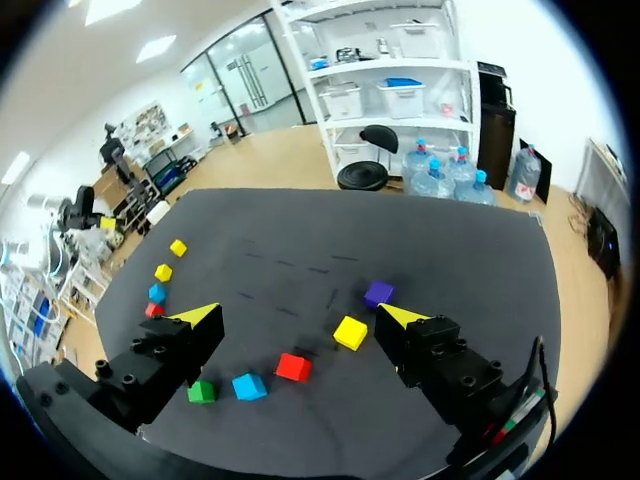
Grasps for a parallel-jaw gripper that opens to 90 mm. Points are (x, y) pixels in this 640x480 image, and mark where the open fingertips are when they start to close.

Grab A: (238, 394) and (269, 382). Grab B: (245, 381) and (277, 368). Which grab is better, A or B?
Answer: A

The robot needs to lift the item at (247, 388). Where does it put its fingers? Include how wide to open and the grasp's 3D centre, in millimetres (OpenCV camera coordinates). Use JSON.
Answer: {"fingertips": [[234, 373], [275, 404]], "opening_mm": 78, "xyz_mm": [-71, 207, 219]}

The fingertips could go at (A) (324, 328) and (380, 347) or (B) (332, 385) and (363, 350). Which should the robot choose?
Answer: A

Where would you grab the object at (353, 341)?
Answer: [[335, 327], [369, 345]]

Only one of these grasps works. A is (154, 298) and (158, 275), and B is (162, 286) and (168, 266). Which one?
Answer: B

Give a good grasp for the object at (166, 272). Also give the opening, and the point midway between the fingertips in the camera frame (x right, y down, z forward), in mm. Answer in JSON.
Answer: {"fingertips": [[163, 285], [170, 265]], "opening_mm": 64, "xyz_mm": [-354, 106, 443]}

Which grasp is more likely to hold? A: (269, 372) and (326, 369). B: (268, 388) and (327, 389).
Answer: A

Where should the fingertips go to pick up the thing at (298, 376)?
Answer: [[289, 385], [303, 353]]

